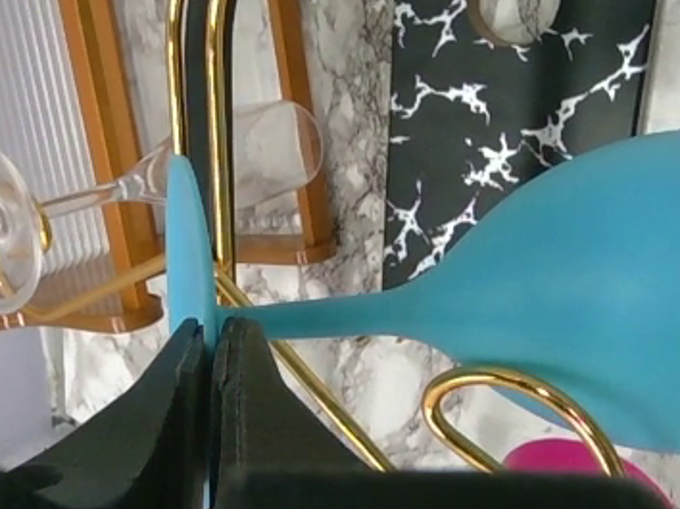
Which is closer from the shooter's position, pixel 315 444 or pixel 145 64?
pixel 315 444

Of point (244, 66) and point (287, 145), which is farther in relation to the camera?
point (244, 66)

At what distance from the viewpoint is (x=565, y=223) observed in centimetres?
17.0

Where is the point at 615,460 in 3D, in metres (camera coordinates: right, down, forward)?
(0.054, 0.041, 0.156)

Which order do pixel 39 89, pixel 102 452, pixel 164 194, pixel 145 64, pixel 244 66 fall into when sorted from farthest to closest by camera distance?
pixel 145 64 > pixel 244 66 > pixel 39 89 > pixel 164 194 > pixel 102 452

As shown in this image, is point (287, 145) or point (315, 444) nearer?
point (315, 444)

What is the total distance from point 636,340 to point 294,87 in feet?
1.199

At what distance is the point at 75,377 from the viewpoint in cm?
75.4

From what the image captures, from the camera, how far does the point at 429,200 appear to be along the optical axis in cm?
47.1

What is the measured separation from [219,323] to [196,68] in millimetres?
81

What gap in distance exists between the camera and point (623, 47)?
1.285 ft

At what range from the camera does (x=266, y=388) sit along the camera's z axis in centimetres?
10.3

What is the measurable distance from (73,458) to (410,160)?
40.5 centimetres

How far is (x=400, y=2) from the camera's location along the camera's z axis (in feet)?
1.451

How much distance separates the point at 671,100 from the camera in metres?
0.406

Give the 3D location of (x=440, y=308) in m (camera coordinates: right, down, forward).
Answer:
(0.022, 0.012, 0.171)

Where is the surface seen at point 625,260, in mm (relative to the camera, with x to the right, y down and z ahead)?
(58, 1, 162)

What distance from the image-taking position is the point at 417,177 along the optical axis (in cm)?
47.0

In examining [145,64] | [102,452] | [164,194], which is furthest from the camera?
[145,64]

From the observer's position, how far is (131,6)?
1.863ft

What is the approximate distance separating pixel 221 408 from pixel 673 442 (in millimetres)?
119

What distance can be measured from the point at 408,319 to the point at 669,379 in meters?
0.054
